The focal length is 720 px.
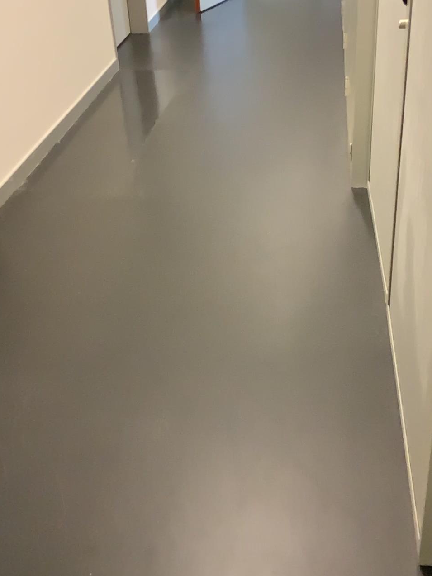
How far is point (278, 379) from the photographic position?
7.28 ft

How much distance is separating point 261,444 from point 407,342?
1.60ft

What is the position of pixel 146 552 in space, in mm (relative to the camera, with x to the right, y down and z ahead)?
(-163, 620, 1723)

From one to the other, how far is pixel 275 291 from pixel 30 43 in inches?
77.9

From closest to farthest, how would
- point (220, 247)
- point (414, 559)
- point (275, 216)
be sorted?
point (414, 559) < point (220, 247) < point (275, 216)

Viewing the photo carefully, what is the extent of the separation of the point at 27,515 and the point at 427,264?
45.5 inches

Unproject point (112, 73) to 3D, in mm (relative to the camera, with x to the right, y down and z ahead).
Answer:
(-715, -1476, 4938)

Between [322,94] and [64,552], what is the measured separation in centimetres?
348

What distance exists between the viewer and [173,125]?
4120 mm

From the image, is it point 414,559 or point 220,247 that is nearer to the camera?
point 414,559

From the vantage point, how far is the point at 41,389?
2.24 m

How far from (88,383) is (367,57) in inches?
67.8

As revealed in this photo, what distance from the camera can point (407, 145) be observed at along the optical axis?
76.5 inches

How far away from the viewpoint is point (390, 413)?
2.05 meters

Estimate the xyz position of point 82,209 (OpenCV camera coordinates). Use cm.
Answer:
(-61, -36, 329)

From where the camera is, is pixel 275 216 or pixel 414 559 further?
pixel 275 216

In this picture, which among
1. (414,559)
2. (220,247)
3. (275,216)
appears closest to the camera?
(414,559)

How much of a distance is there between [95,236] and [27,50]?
46.8 inches

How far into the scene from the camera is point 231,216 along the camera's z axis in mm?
3145

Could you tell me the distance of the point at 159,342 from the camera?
2415mm

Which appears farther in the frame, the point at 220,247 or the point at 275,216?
the point at 275,216

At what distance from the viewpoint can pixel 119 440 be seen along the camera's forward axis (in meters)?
2.05

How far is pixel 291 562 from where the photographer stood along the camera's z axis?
1675mm
